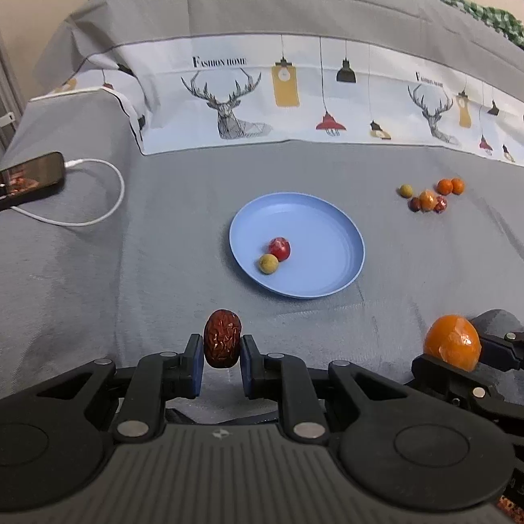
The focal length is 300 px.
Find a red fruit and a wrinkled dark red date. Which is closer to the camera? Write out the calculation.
Red fruit: pixel (279, 246), depth ≈ 40.3 cm
Wrinkled dark red date: pixel (221, 335), depth ≈ 14.5 cm
Depths: 14.5 < 40.3
Closer: wrinkled dark red date
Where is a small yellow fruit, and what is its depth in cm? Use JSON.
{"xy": [268, 263], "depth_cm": 39.5}
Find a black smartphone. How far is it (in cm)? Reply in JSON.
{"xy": [35, 179], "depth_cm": 28.6}
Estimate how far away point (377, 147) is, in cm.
60.0
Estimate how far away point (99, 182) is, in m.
0.348
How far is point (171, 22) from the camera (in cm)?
50.5
